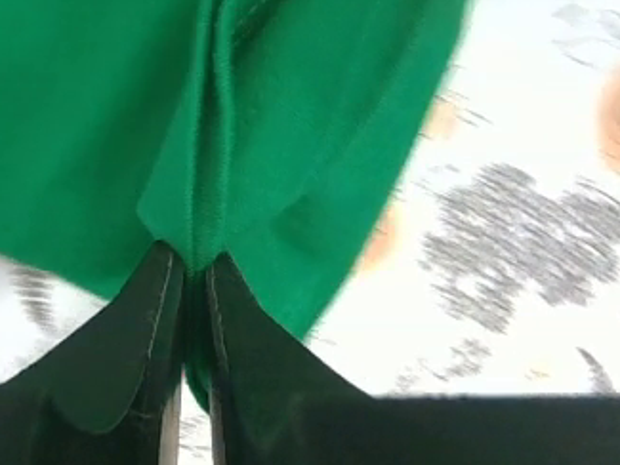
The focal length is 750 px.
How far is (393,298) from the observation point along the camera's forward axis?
246mm

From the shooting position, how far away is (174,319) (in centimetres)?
11.7

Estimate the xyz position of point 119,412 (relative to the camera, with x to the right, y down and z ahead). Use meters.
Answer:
(-0.018, 0.017, 0.070)

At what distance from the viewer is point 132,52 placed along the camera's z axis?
0.181 m

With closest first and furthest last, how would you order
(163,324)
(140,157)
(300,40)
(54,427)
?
(54,427), (163,324), (300,40), (140,157)

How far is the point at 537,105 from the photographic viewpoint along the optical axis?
0.240 metres

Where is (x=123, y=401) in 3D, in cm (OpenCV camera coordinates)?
(-1.9, 1.7, 7.4)

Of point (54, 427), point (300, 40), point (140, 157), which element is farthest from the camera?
point (140, 157)

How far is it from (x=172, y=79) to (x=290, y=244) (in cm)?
5.2

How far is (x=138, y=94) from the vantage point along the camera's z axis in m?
0.184

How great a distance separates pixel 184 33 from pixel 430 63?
66mm

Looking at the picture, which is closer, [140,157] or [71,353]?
[71,353]

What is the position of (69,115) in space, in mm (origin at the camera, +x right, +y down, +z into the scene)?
(-61, -30, 182)

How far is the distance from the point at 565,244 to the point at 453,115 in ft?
0.213

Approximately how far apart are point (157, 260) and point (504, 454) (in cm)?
10.2

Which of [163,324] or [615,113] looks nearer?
[163,324]

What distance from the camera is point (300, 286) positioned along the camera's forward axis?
204 mm

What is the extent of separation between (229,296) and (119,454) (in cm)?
4.8

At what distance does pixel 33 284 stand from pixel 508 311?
0.509ft

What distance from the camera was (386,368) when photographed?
0.835 feet

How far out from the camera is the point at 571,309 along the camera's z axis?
0.273 m

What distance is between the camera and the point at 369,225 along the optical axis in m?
0.215
